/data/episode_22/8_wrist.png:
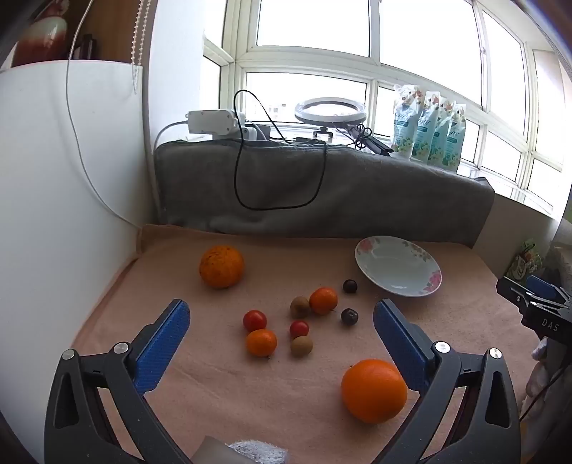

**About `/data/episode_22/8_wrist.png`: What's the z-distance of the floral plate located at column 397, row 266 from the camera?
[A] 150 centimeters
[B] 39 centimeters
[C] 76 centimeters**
B

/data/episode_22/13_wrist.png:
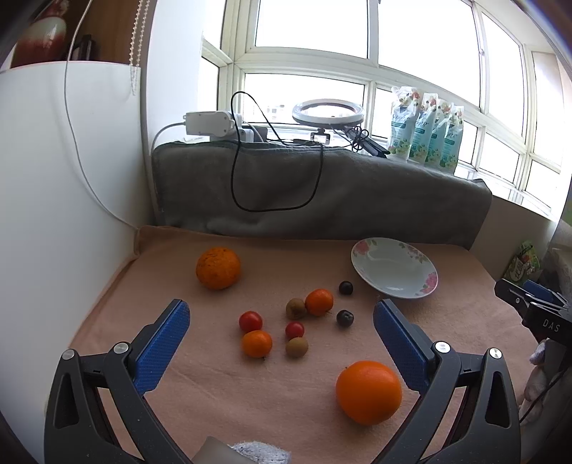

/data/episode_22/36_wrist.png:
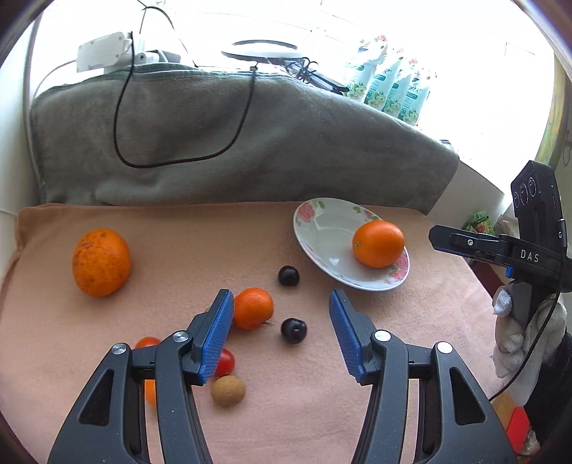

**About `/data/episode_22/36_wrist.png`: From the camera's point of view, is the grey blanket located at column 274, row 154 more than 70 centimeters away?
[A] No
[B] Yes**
A

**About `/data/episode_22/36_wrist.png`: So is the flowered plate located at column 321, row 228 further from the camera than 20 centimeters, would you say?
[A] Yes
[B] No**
A

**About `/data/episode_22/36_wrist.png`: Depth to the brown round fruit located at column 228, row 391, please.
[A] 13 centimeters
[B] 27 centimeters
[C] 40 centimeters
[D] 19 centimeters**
A

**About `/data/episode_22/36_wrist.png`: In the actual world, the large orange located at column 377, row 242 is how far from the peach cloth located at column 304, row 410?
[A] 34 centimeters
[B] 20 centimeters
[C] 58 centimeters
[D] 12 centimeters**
B

